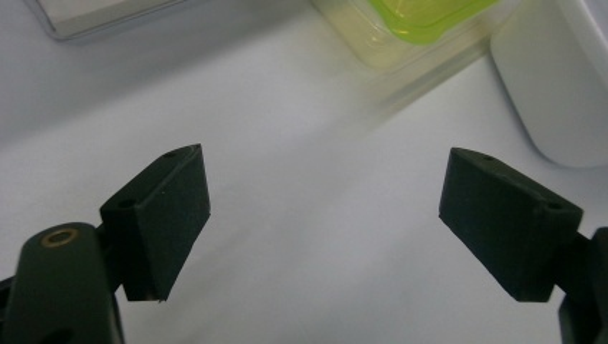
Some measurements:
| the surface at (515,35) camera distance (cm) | 20 |
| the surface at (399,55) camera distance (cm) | 22 |
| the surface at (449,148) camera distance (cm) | 20 |
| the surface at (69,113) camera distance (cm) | 16 |
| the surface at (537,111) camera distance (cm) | 20 |
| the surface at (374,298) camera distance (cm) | 16 |
